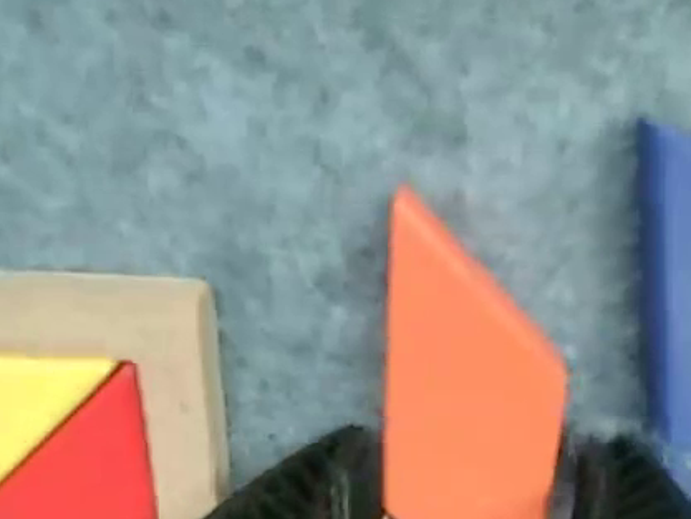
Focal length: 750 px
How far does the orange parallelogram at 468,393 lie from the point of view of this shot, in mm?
102 millimetres.

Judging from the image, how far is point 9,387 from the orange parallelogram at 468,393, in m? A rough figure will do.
0.07 metres.

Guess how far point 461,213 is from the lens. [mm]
104 millimetres.

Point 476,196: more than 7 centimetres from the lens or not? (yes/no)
Yes.

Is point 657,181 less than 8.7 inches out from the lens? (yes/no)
Yes.

